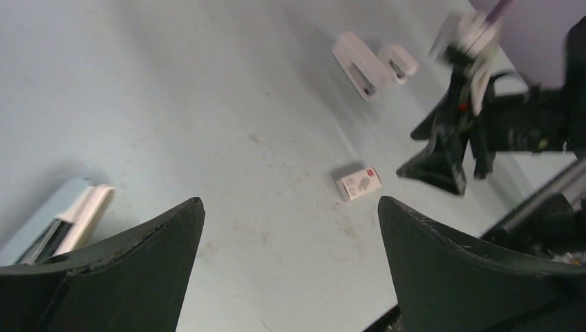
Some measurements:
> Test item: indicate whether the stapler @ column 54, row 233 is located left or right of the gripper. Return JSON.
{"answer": "left"}
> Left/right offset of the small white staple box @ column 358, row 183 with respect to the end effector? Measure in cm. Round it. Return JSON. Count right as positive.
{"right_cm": 9}
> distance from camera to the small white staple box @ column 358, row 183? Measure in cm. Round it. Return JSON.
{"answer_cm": 39}
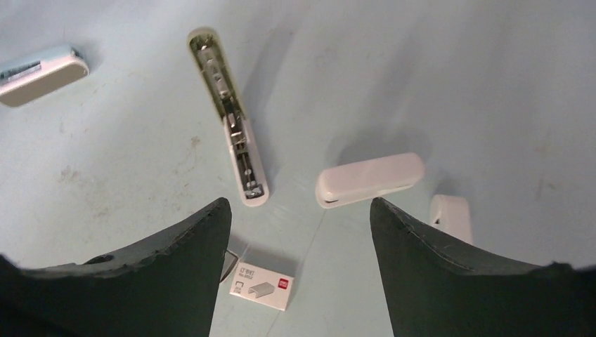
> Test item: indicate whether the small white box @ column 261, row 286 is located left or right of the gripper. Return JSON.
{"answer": "left"}
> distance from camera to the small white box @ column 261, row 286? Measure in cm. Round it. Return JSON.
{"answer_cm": 28}
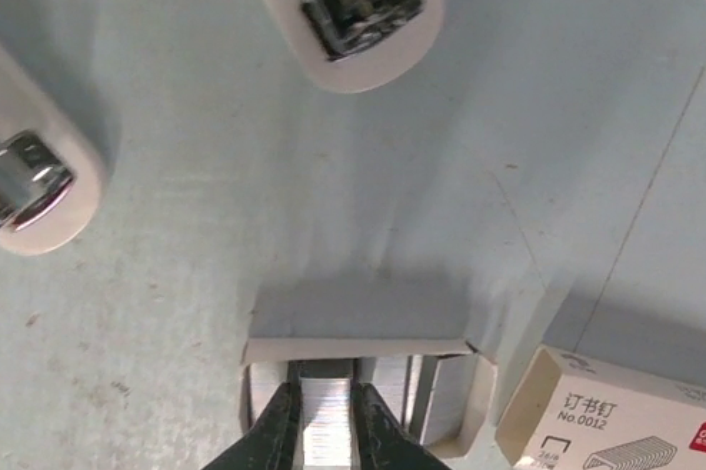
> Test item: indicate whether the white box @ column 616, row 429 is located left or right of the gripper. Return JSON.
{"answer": "right"}
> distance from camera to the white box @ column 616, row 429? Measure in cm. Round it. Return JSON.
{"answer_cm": 15}
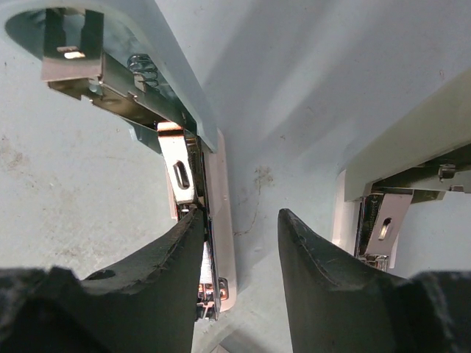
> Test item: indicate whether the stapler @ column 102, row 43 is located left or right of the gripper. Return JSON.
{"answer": "left"}
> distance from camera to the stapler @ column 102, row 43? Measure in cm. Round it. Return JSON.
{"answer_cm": 6}
